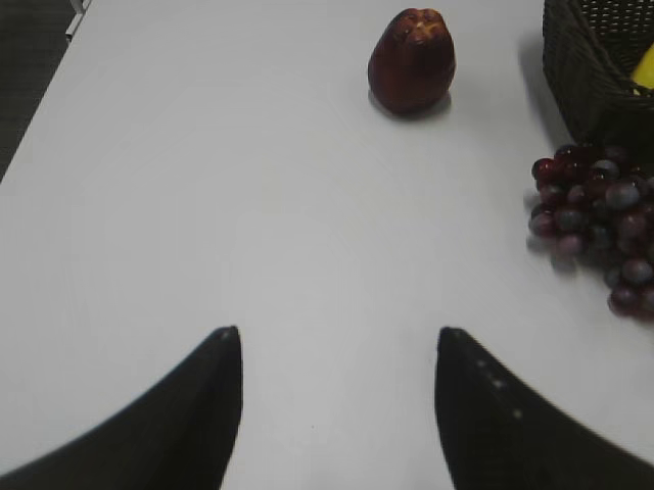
please estimate depth for pixel (x=524, y=423)
Give it in cm. Roughly is fine. Return JSON.
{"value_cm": 8}
please estimate depth for pixel (x=469, y=161)
Give it in cm. Roughly is fine. Return JSON.
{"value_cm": 43}
please estimate depth for pixel (x=592, y=188)
Give it in cm. Roughly is fine. Return JSON.
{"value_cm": 33}
